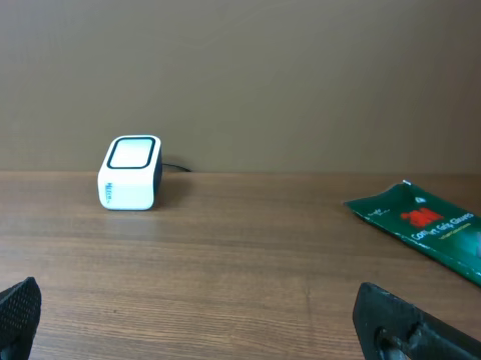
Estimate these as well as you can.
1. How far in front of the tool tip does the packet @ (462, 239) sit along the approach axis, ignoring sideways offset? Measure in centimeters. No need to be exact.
26cm
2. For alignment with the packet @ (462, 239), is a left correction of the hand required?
no
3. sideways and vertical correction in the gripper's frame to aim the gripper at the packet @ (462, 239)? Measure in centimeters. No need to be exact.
right 32cm; down 16cm
